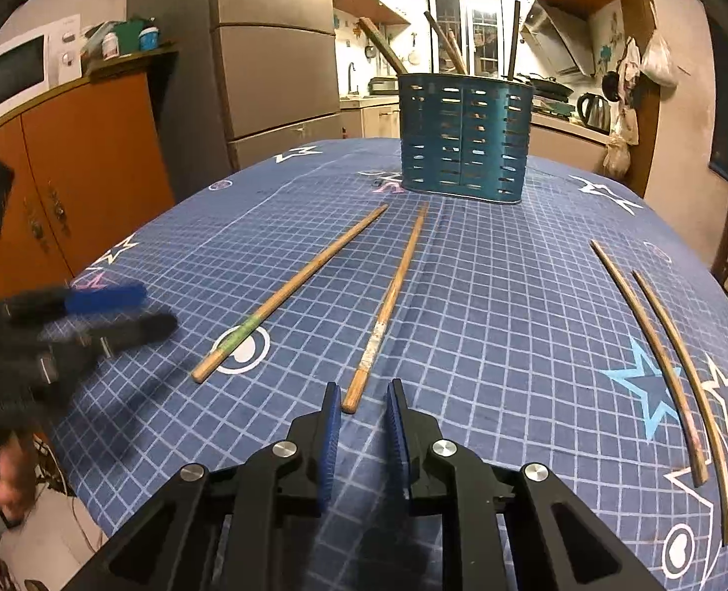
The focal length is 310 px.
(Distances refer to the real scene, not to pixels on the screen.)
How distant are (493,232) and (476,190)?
0.084 metres

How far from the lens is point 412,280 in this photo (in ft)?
0.651

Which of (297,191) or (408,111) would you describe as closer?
(408,111)

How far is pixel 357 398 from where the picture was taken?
0.127 m

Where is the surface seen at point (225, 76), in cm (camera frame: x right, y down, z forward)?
(-34.9, -56.4, 57.9)

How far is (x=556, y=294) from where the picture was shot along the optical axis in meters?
0.179

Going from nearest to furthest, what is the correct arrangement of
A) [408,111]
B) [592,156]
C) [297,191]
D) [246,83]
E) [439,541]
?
[439,541], [408,111], [297,191], [246,83], [592,156]

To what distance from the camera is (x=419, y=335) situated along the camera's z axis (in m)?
0.159

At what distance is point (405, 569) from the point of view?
2.77 inches

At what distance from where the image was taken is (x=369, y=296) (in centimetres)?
18.8

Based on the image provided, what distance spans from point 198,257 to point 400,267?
179mm

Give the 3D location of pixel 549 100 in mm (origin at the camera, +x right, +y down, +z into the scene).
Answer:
(1142, -1219, 1356)

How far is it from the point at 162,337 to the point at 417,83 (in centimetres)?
31.6

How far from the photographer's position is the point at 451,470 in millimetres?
69

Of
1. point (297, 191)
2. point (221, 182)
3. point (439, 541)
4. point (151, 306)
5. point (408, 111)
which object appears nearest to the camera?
point (439, 541)

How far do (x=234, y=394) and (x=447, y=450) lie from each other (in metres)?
0.103

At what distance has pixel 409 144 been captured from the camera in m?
0.314

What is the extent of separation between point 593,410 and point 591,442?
0.018 meters

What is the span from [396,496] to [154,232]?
394mm

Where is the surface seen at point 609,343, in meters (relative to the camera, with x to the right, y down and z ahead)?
(0.148, 0.027, 0.140)

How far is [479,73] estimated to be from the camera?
8.068 feet

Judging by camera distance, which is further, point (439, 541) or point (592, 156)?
point (592, 156)

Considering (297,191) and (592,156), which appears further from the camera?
(592,156)
